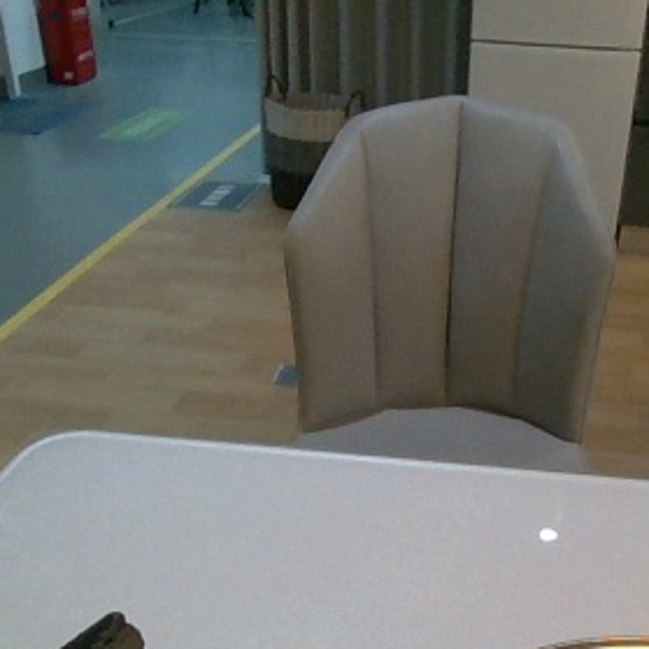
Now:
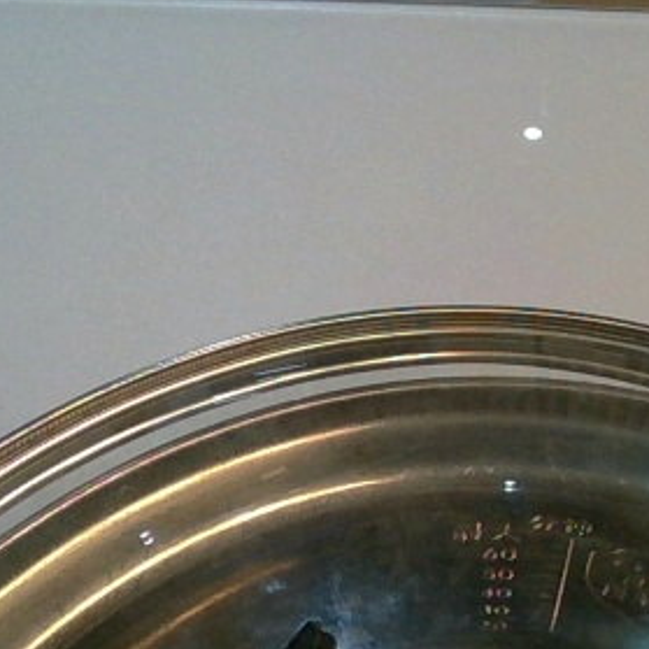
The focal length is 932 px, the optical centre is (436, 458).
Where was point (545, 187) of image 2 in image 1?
[624, 588]
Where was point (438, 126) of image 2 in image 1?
[552, 546]
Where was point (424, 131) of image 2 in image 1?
[543, 549]
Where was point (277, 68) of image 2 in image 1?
[445, 504]
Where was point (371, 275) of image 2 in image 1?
[519, 636]
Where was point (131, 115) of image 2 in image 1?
[354, 527]
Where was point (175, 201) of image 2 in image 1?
[390, 583]
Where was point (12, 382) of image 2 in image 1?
out of view
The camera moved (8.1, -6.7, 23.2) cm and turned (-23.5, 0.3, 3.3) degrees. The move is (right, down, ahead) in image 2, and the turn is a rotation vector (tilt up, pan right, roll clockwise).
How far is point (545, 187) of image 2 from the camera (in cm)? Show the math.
In image 1: (624, 588)
Lens distortion: small
Corrected for the turn = (624, 588) rotated by (23.5, -0.3, -3.3) degrees = (621, 187)
Parallax in x = 621 - 545 = 76 px
Pixels from centre = 621 - 436 = 185 px
Depth = (focal length * move right - pixels from centre * move ahead) / parallax = (932 * 8.1 - 185 * 23.2) / 76 = (7549.2 - 4292) / 76 = 3257.2 / 76 = 42.9 cm
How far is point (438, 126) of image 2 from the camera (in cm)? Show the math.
In image 1: (552, 546)
Lens distortion: small
Corrected for the turn = (552, 546) rotated by (23.5, -0.3, -3.3) degrees = (546, 146)
Parallax in x = 546 - 438 = 108 px
Pixels from centre = 546 - 436 = 110 px
Depth = (focal length * move right - pixels from centre * move ahead) / parallax = (932 * 8.1 - 110 * 23.2) / 108 = (7549.2 - 2552) / 108 = 4997.2 / 108 = 46.3 cm
